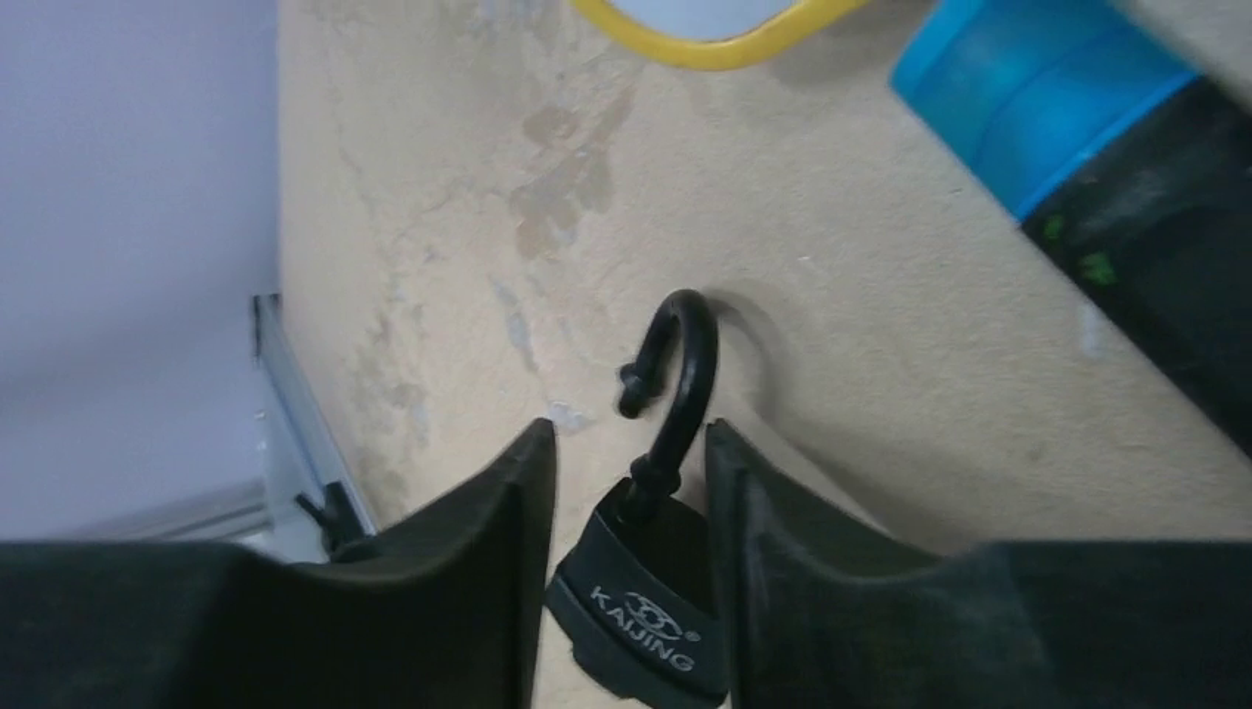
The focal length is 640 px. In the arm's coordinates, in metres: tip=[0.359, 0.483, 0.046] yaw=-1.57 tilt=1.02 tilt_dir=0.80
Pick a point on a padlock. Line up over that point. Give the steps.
Padlock: at (632, 606)
Spot straight below the gripper: (715, 404)
Offset right in the picture ≈ 0.002 m
Offset up in the picture ≈ -0.045 m
Picture right, in the arm's axes = (cos(yaw), sin(yaw)) = (cos(-1.57), sin(-1.57)) = (0.001, -1.000)
Picture up, in the arm's axes = (-sin(yaw), cos(yaw)) = (1.000, 0.001)
Move = offset right · picture right + offset up · picture up = 0.002 · (0.001, -1.000) + (-0.045) · (1.000, 0.001) = (-0.045, -0.002) m
Target = tip + move = (0.359, 0.483) + (-0.045, -0.002) = (0.314, 0.481) m
Length of the move = √((-0.045)² + (-0.002)²) = 0.045 m
Already lined up (within 0.02 m)? 0.045 ≥ 0.02, so no
